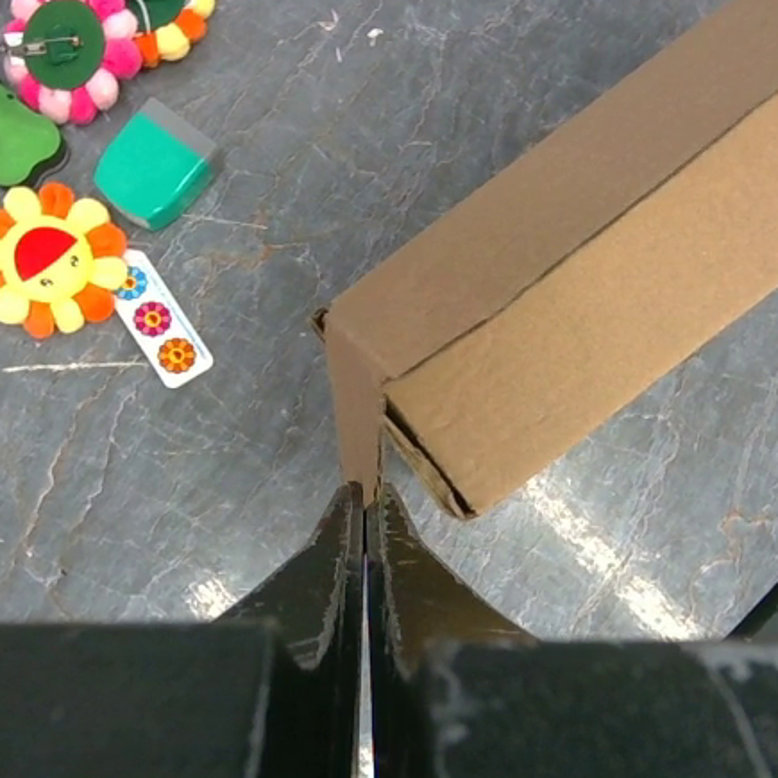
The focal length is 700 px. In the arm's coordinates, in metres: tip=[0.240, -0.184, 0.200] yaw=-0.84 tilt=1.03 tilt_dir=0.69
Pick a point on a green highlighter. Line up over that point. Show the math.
Green highlighter: at (156, 169)
Spot straight below the gripper: (345, 504)
Gap right in the picture ≈ -0.090 m
Gap up in the picture ≈ 0.156 m
Picture right, in the arm's axes = (cos(yaw), sin(yaw)) = (cos(-0.84), sin(-0.84)) = (0.667, -0.745)
Picture up, in the arm's axes = (-sin(yaw), cos(yaw)) = (0.745, 0.667)
Move = gap right × picture right + gap up × picture up = -0.090 × (0.667, -0.745) + 0.156 × (0.745, 0.667) = (0.056, 0.171) m
Target = tip + move = (0.240, -0.184) + (0.056, 0.171) = (0.296, -0.013) m
Length of the move = √(0.056² + 0.171²) = 0.180 m
Lined up already (within 0.02 m)? 0.180 ≥ 0.02, so no
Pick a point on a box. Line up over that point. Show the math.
Box: at (689, 192)
Spot straight below the gripper: (345, 504)
Gap right in the picture ≈ 0.067 m
Gap up in the picture ≈ 0.062 m
Picture right, in the arm's axes = (cos(yaw), sin(yaw)) = (cos(-0.84), sin(-0.84)) = (0.667, -0.745)
Picture up, in the arm's axes = (-sin(yaw), cos(yaw)) = (0.745, 0.667)
Move = gap right × picture right + gap up × picture up = 0.067 × (0.667, -0.745) + 0.062 × (0.745, 0.667) = (0.091, -0.009) m
Target = tip + move = (0.240, -0.184) + (0.091, -0.009) = (0.331, -0.193) m
Length of the move = √(0.091² + (-0.009)²) = 0.091 m
Lined up already (within 0.02 m)? 0.091 ≥ 0.02, so no
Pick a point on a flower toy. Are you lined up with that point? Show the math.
Flower toy: at (45, 254)
Spot straight below the gripper: (345, 504)
Gap right in the picture ≈ -0.138 m
Gap up in the picture ≈ 0.113 m
Picture right, in the arm's axes = (cos(yaw), sin(yaw)) = (cos(-0.84), sin(-0.84)) = (0.667, -0.745)
Picture up, in the arm's axes = (-sin(yaw), cos(yaw)) = (0.745, 0.667)
Move = gap right × picture right + gap up × picture up = -0.138 × (0.667, -0.745) + 0.113 × (0.745, 0.667) = (-0.008, 0.178) m
Target = tip + move = (0.240, -0.184) + (-0.008, 0.178) = (0.232, -0.006) m
Length of the move = √((-0.008)² + 0.178²) = 0.178 m
Lined up (within 0.02 m)? 0.178 ≥ 0.02, so no
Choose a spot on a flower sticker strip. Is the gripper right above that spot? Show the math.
Flower sticker strip: at (147, 308)
Spot straight below the gripper: (345, 504)
Gap right in the picture ≈ -0.096 m
Gap up in the picture ≈ 0.094 m
Picture right, in the arm's axes = (cos(yaw), sin(yaw)) = (cos(-0.84), sin(-0.84)) = (0.667, -0.745)
Picture up, in the arm's axes = (-sin(yaw), cos(yaw)) = (0.745, 0.667)
Move = gap right × picture right + gap up × picture up = -0.096 × (0.667, -0.745) + 0.094 × (0.745, 0.667) = (0.006, 0.134) m
Target = tip + move = (0.240, -0.184) + (0.006, 0.134) = (0.246, -0.050) m
Length of the move = √(0.006² + 0.134²) = 0.134 m
Lined up (within 0.02 m)? 0.134 ≥ 0.02, so no
